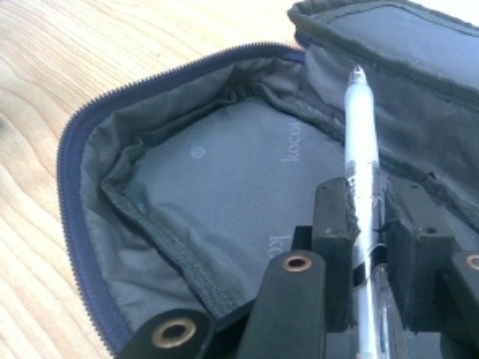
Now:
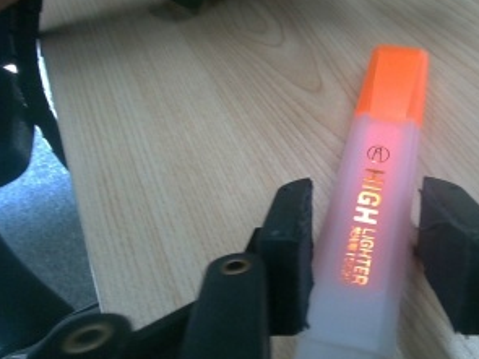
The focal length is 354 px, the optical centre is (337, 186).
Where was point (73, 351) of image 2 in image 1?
on the gripper
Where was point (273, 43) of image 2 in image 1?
out of view
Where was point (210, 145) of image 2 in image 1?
out of view
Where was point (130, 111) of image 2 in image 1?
out of view
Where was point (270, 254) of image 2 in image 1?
on the gripper
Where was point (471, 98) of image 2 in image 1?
out of view
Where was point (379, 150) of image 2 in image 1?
moved
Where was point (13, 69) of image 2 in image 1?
out of view
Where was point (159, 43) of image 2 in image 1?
out of view
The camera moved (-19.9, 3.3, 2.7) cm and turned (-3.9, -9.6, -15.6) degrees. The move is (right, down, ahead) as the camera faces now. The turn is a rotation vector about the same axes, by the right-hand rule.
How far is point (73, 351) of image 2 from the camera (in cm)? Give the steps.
Match in image 1: it moves with the camera, so can't triangulate
Depth ≈ 5.2 cm
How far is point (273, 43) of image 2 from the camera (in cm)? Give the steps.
Match in image 1: out of view, so can't triangulate
Depth ≈ 16.6 cm
